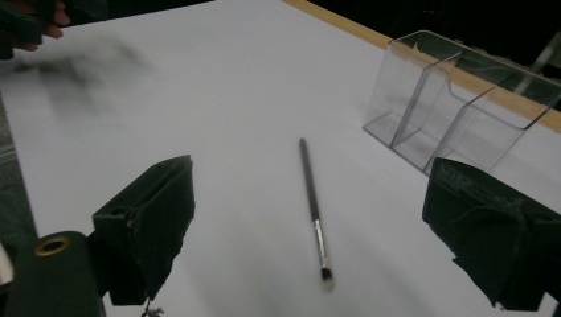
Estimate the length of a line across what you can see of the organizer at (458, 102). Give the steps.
Actual size: about 12.5 cm
Edge pixels: (376, 82), (520, 137)
Size in the image = sqrt((520 - 376)^2 + (137 - 82)^2) = 154 px
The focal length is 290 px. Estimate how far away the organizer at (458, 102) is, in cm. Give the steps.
Distance = focal length * actual size / size in the image = 290 * 12.5 / 154 = 23.5 cm
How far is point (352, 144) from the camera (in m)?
0.31
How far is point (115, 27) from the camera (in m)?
0.49
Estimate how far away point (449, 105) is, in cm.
23.8
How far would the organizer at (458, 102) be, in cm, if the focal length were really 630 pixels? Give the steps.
Distance = focal length * actual size / size in the image = 630 * 12.5 / 154 = 51.1 cm
